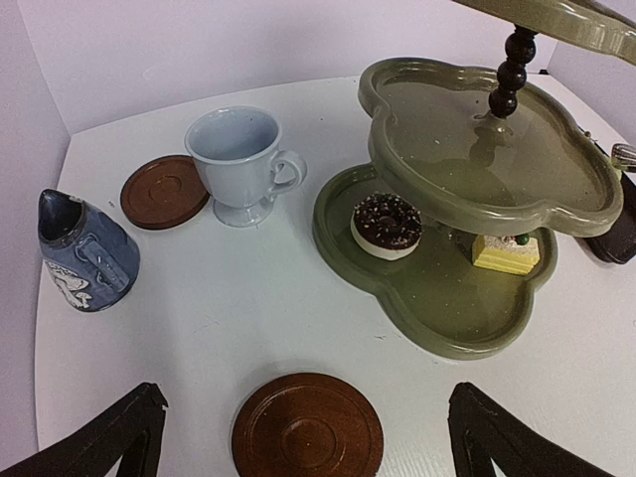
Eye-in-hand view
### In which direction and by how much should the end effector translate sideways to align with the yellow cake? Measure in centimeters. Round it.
right by 19 cm

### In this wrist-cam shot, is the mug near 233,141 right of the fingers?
no

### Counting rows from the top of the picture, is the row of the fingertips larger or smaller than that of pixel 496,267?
larger

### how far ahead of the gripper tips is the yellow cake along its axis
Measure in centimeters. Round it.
around 19 cm

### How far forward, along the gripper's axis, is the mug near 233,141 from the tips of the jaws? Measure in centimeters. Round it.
around 27 cm

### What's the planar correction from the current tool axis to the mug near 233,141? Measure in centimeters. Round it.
left by 7 cm; up by 3 cm

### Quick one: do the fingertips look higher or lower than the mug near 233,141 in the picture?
lower

